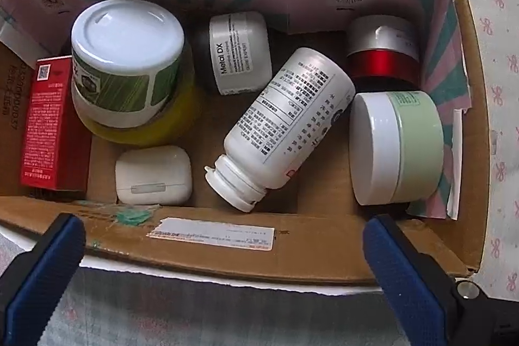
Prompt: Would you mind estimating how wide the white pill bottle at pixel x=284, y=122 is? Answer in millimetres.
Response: 46 millimetres

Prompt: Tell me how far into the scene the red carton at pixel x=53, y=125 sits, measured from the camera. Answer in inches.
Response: 8.8 inches

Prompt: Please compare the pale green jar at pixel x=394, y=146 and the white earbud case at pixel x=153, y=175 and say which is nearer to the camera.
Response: The pale green jar

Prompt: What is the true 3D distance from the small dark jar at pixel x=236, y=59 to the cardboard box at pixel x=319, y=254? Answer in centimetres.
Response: 12.1 centimetres

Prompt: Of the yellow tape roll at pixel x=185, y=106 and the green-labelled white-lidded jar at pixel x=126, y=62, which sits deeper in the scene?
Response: The yellow tape roll

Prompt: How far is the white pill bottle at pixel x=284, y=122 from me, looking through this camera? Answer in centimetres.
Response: 18.9 centimetres

